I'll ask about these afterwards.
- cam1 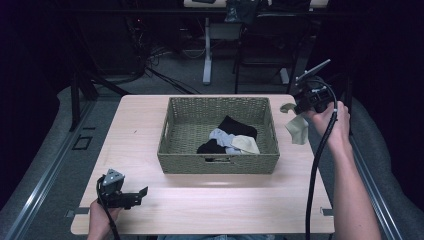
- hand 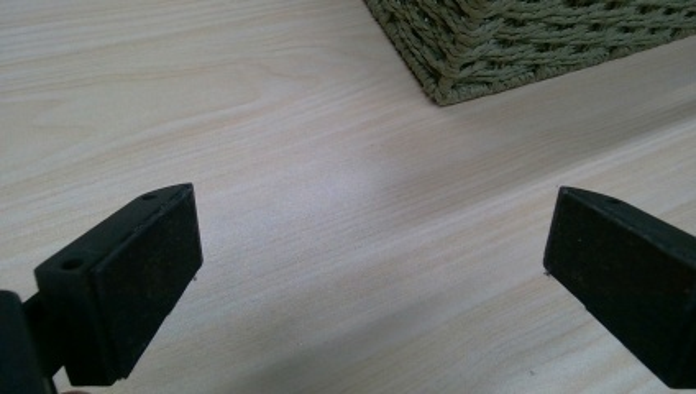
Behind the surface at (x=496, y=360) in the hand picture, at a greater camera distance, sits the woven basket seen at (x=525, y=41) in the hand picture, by 42 mm.
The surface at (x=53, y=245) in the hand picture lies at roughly 131 mm from the camera.
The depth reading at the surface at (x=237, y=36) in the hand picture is 193 mm.
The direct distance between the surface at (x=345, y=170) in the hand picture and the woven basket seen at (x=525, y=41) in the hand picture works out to 106 mm.
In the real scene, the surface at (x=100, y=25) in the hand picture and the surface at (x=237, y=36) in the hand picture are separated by 71 mm, point to point.
